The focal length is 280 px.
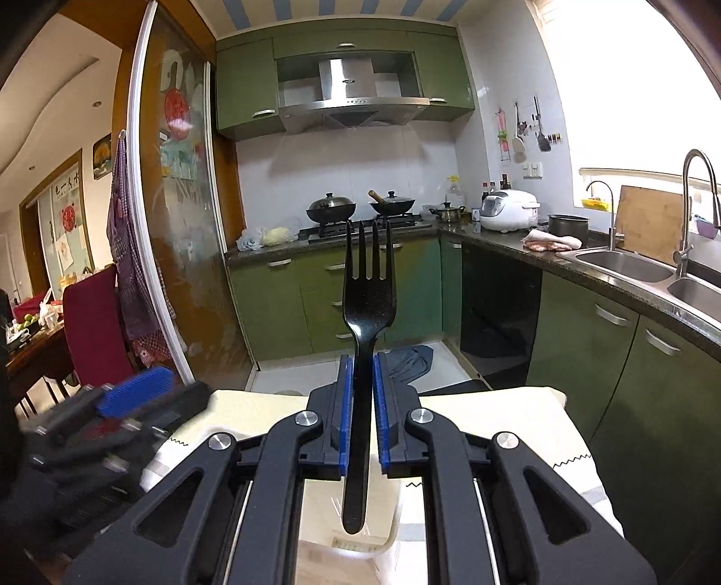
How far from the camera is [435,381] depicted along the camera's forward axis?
4.980ft

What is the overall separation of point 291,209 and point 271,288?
2.340ft

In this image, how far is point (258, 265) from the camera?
1.54 metres

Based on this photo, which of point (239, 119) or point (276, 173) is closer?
point (239, 119)

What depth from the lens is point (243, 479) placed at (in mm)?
64

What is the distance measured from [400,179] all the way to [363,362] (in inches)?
84.14

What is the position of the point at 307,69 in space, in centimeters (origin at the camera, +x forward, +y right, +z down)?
(149.9, -37.4, -167.8)

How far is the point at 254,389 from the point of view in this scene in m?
1.61

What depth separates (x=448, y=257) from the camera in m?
1.54

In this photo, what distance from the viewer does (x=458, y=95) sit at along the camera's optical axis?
1.46 m

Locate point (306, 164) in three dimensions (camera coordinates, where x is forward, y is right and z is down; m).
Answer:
(1.882, -0.387, -1.001)

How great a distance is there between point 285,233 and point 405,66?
156.0 cm

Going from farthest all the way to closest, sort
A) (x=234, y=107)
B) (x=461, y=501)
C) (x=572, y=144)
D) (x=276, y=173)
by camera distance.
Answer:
(x=276, y=173)
(x=234, y=107)
(x=572, y=144)
(x=461, y=501)

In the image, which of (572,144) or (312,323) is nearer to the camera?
(572,144)

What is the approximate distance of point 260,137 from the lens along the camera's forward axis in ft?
5.77

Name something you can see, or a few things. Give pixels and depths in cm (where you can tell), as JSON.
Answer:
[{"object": "black plastic fork", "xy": [367, 297], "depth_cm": 13.5}, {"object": "sink", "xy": [627, 266]}, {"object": "holder", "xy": [388, 554]}, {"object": "red chair", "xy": [95, 324]}]

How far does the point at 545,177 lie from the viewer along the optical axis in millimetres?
1197

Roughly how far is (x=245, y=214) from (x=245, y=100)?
0.88 m
